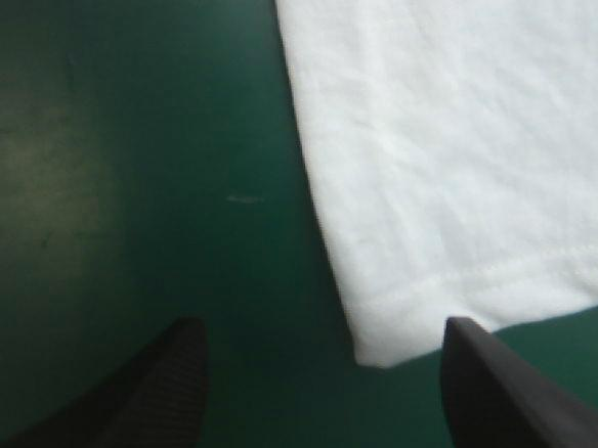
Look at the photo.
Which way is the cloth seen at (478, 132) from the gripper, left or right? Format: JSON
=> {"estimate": "right"}
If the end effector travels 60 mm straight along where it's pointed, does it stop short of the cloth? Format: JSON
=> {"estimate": false}
